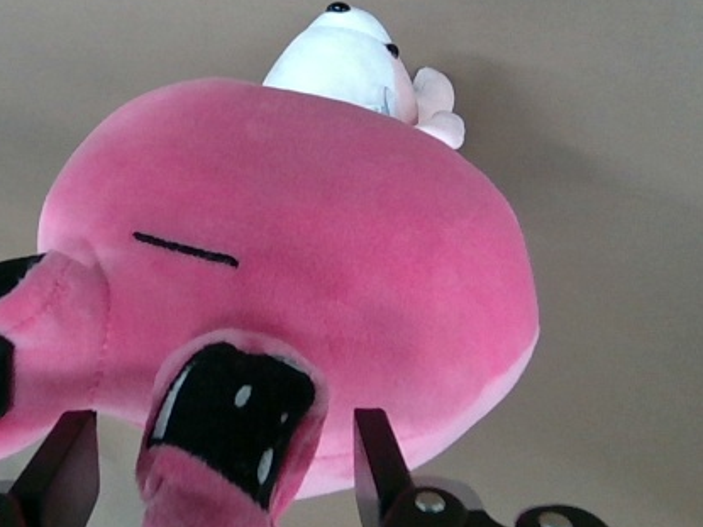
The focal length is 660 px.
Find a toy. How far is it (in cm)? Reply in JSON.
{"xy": [268, 261], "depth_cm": 19.7}
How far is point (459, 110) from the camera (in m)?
0.517
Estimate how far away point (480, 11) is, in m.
0.496
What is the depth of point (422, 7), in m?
0.516
